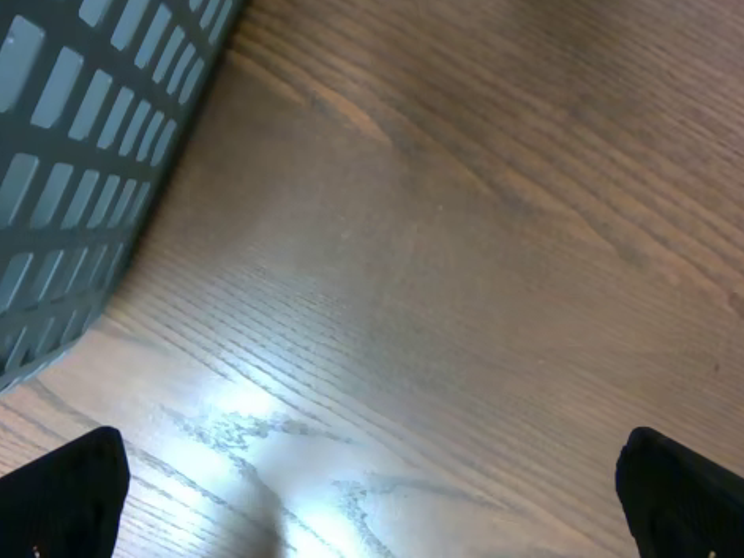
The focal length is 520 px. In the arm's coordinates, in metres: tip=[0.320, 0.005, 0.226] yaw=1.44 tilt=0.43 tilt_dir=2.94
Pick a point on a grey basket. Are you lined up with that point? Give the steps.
Grey basket: pixel (30, 84)
Where the gripper would land: (355, 316)
Error right in the image ≈ -0.098 m
Error up in the image ≈ 0.087 m
Image right, in the arm's axes = (cos(yaw), sin(yaw)) = (cos(1.44), sin(1.44)) = (0.130, 0.991)
Image up, in the arm's axes = (-sin(yaw), cos(yaw)) = (-0.991, 0.130)
Move = error right × image right + error up × image up = -0.098 × (0.130, 0.991) + 0.087 × (-0.991, 0.130) = (-0.099, -0.086) m
New position = tip + move = (0.320, 0.005) + (-0.099, -0.086) = (0.221, -0.081) m
Length of the move = √((-0.099)² + (-0.086)²) = 0.131 m
Lined up (within 0.02 m)? 0.131 ≥ 0.02, so no
